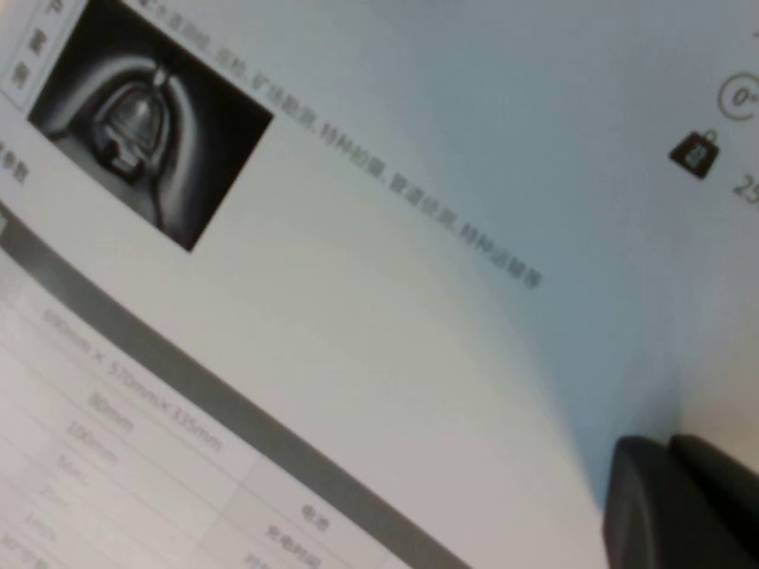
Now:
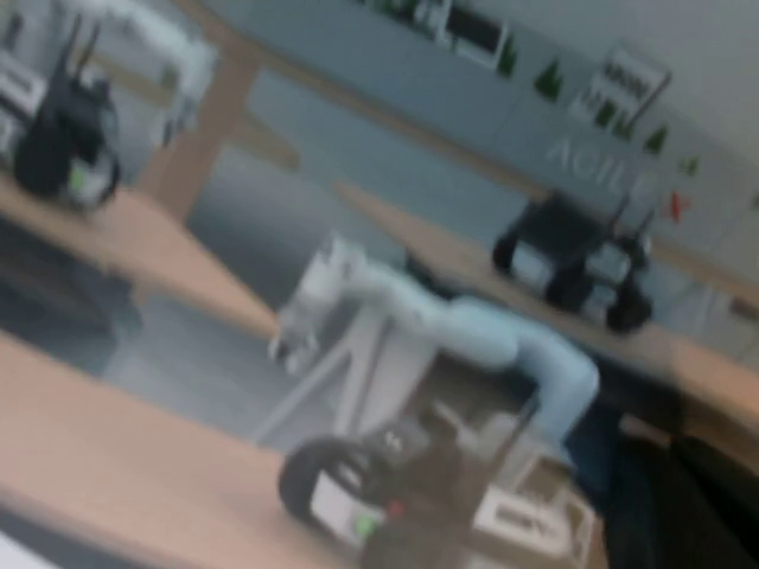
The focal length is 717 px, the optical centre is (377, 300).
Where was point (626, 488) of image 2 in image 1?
on the gripper
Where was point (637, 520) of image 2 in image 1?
on the gripper
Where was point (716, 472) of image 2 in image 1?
on the gripper
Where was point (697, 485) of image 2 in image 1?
on the gripper
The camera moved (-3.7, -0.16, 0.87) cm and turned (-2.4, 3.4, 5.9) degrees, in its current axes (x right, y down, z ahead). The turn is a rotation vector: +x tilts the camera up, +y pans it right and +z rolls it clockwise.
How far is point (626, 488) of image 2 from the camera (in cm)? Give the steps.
In image 1: it moves with the camera, so can't triangulate
Depth by eye ≈ 10.7 cm
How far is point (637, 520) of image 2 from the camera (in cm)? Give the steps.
In image 1: it moves with the camera, so can't triangulate
Depth by eye ≈ 10.0 cm
